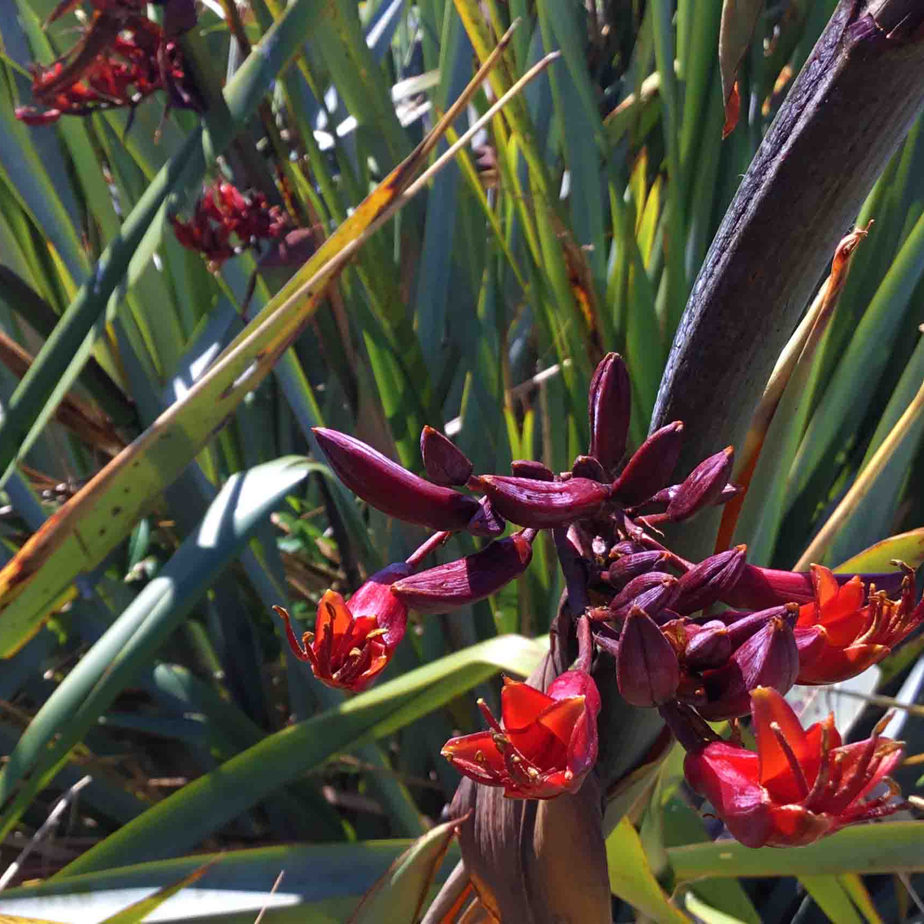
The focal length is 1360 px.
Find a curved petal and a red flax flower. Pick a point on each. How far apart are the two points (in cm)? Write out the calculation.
Curved petal: pixel (776, 752), depth ≈ 27.8 cm
Red flax flower: pixel (793, 778), depth ≈ 27.8 cm
Gap across the image ≈ 0.7 cm
Depth gap = 27.8 - 27.8 = 0.0 cm
Distance = √(gap across the image² + depth gap²) = √(0.7² + 0.0²) = 0.7 cm
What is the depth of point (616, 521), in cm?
30.9
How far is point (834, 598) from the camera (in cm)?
30.5
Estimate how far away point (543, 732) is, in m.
0.293
